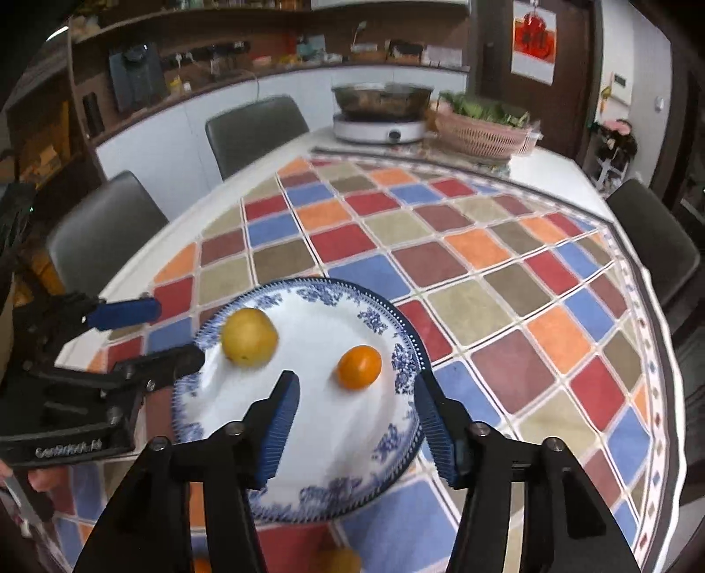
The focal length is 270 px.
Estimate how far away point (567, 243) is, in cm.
32.2
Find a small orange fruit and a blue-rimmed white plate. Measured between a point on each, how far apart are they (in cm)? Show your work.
Small orange fruit: at (358, 369), depth ≈ 19.0 cm
Blue-rimmed white plate: at (351, 444), depth ≈ 17.4 cm
Offset in the image plane ≈ 5.3 cm
Depth offset = 19.0 − 17.4 = 1.6 cm
Distance = √(offset in the image plane² + depth offset²) = √(5.3² + 1.6²) = 5.5 cm
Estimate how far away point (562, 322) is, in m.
0.232
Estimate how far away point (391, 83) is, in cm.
128.9
